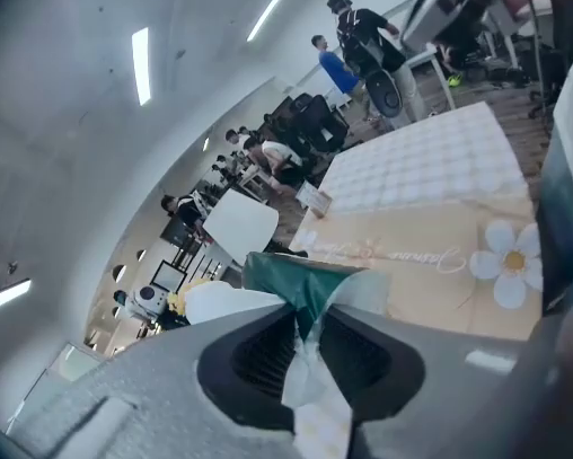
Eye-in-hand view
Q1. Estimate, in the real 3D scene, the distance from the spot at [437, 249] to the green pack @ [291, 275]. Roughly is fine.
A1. The distance is about 0.36 meters.

